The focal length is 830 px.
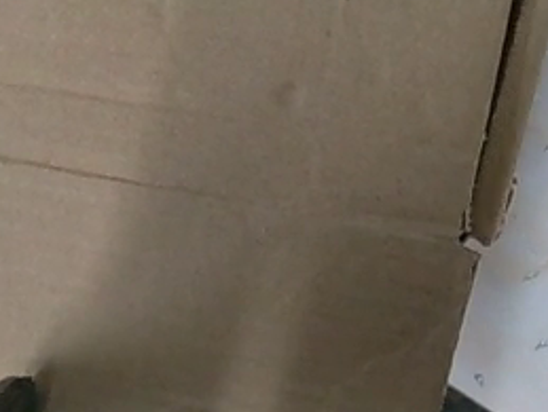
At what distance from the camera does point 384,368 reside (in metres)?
0.14

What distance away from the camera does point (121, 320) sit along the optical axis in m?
0.15

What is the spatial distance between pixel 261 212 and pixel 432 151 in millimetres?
29

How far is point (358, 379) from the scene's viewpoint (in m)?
0.14

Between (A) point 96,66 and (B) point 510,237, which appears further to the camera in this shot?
(B) point 510,237

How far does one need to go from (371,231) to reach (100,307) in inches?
1.97

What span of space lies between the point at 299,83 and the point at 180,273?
38 mm

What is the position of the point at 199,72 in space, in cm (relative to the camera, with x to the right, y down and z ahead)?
(-1.2, -2.1, 13.7)

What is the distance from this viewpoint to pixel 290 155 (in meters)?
0.14

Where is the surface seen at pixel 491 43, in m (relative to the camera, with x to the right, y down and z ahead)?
(0.032, -0.024, 0.128)

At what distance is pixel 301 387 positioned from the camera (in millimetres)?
140

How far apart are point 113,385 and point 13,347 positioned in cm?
2.1

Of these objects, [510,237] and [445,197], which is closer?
[445,197]

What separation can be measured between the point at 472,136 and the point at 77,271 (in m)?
0.07

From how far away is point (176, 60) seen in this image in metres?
0.14

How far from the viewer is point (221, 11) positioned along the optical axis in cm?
13.5

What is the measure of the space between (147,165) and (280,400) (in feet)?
0.15

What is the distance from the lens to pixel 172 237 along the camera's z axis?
0.471ft

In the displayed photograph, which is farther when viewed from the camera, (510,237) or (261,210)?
(510,237)

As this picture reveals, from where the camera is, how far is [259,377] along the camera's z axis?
0.14 meters

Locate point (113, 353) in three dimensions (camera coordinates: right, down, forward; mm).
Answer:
(-29, 27, 146)
